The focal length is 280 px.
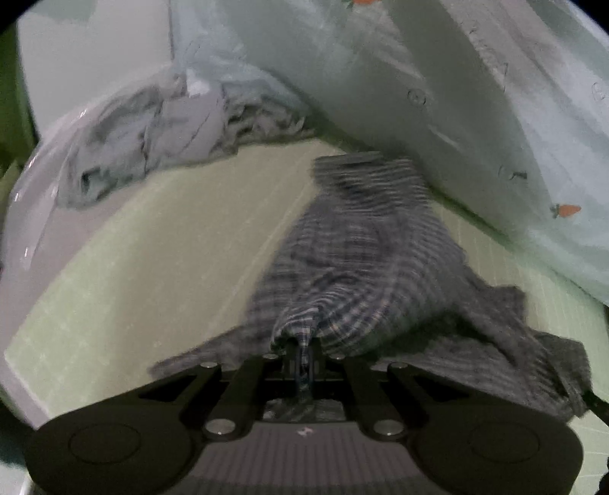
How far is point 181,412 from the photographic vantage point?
6.4 centimetres

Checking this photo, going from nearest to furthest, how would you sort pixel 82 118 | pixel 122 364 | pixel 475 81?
pixel 122 364
pixel 475 81
pixel 82 118

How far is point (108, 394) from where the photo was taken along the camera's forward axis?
0.683 feet

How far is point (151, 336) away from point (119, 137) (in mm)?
387

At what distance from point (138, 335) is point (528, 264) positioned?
2.150 ft

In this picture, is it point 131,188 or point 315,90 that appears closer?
point 131,188

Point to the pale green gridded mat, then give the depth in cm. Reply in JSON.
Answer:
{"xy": [152, 267], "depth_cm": 29.4}

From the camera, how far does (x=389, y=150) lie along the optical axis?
492 mm

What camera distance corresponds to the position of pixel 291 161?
45.0cm

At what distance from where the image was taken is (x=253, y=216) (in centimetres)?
36.3

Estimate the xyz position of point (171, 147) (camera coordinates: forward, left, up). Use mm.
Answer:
(391, 209, 216)

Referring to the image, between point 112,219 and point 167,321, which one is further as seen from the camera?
point 112,219

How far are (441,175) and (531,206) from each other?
19.6cm

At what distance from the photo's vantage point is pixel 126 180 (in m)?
0.355

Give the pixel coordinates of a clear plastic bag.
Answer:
[34,213]

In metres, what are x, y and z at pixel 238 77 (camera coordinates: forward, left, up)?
(0.499, 0.138, 0.448)

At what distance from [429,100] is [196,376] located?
483 mm

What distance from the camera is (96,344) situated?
0.761 ft

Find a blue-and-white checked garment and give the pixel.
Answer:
(365, 263)

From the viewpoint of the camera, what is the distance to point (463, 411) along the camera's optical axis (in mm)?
61
